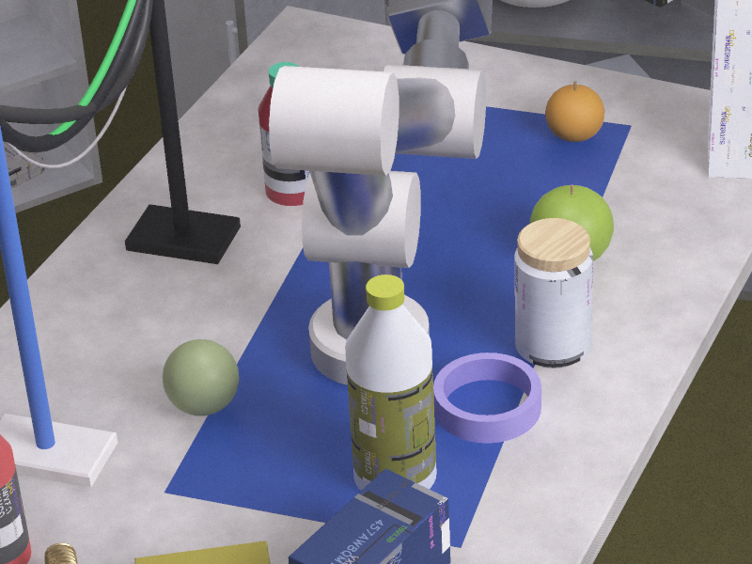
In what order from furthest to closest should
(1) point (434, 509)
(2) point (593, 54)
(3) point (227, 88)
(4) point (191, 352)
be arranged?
(2) point (593, 54) > (3) point (227, 88) > (4) point (191, 352) > (1) point (434, 509)

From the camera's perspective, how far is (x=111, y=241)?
218.4cm

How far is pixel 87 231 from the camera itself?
7.213ft

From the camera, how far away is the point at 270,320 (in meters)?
2.073

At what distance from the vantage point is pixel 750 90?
7.081 ft

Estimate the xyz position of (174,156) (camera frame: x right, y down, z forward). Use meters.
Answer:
(-0.189, -0.118, 2.112)

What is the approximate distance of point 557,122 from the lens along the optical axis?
2256 mm

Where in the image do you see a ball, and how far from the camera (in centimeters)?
(200, 377), 192.5 centimeters

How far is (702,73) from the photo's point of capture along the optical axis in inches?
136.33

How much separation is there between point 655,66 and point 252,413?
167.2 cm

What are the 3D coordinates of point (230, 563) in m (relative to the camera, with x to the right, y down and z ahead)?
(-0.115, 0.223, 1.787)

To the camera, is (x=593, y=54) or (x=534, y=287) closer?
(x=534, y=287)

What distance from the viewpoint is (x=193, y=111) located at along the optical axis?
2.363 m

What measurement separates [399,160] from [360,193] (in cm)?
43.9

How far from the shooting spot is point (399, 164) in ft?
7.438

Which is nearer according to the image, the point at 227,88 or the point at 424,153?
the point at 424,153

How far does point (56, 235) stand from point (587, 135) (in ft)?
4.935

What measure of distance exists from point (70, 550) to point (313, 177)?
35.9 centimetres
